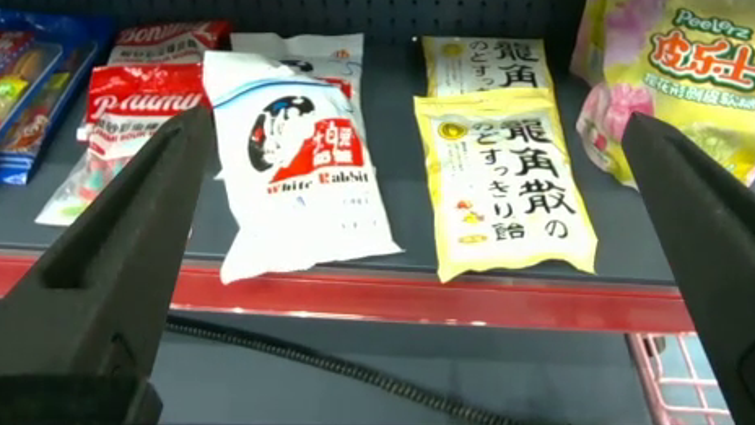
Jaw opening for the white candy bag at [305, 199]?
10.5 centimeters
Give the 3D distance separating the white candy bag at [305, 199] and the red shelf lip at [524, 303].
15.8 centimeters
